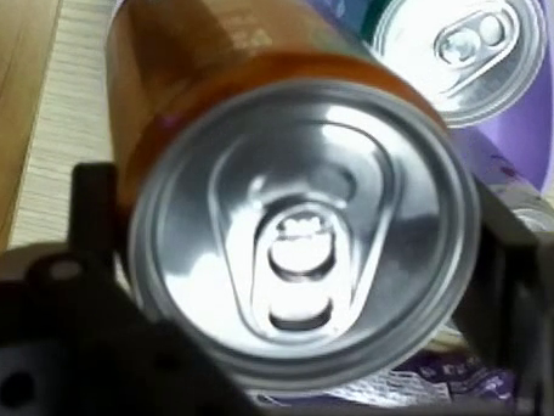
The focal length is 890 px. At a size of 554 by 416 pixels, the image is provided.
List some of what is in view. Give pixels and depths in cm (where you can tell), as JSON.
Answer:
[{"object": "green can", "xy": [459, 40], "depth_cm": 29.5}, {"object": "silver-purple can", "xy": [506, 179]}]

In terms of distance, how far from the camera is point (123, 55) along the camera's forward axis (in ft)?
0.58

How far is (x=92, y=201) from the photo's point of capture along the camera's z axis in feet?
0.47

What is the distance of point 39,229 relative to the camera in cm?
41.7

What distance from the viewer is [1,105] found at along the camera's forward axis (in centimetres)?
116.0

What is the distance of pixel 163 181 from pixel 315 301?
0.03m

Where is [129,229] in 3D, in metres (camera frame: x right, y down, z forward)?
(-0.023, 0.003, 0.136)

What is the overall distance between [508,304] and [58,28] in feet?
0.92

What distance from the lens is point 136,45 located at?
0.571 ft

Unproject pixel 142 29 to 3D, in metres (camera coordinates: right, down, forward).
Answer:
(-0.027, -0.036, 0.176)

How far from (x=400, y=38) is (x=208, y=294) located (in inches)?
6.80

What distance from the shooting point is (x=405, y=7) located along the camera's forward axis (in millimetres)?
290

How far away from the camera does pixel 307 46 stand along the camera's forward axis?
0.469 feet

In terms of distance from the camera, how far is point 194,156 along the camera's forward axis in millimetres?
135

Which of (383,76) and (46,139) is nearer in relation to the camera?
(383,76)

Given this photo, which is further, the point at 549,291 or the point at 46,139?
the point at 46,139

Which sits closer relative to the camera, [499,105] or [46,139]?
[499,105]
